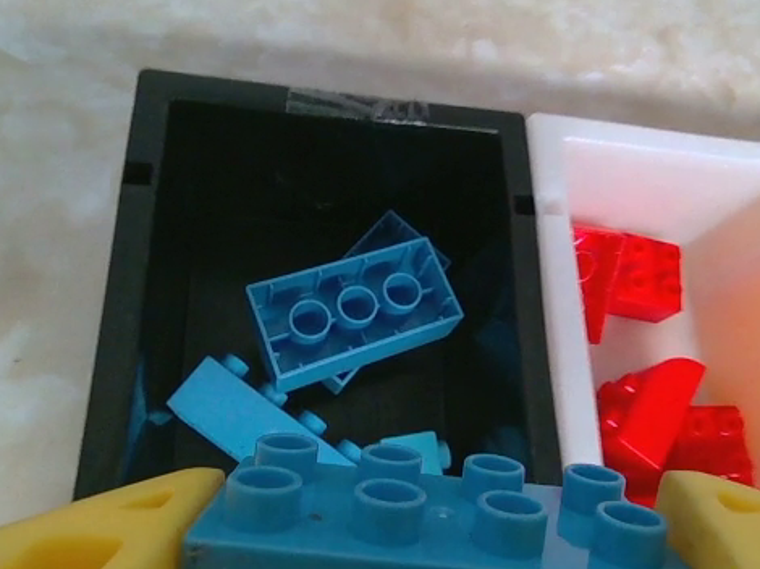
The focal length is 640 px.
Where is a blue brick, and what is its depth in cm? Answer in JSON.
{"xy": [214, 401], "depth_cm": 19.7}
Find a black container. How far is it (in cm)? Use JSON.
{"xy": [254, 180], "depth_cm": 22.5}
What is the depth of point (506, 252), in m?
0.197
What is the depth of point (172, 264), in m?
0.200
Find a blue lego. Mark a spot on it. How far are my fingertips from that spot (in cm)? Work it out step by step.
Where the fingertips would meet: at (441, 505), depth ≈ 9.4 cm
Blue lego: at (379, 558), depth ≈ 6.7 cm
Ahead = object depth − fingertip depth = 6.7 − 9.4 = -2.7 cm
Right of the fingertips ≈ -0.7 cm
Down from the fingertips ≈ -0.4 cm
Distance = √(ahead² + right² + down²) = √((-2.7)² + (-0.7)² + (-0.4)²) = 2.8 cm
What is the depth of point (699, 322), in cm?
28.0
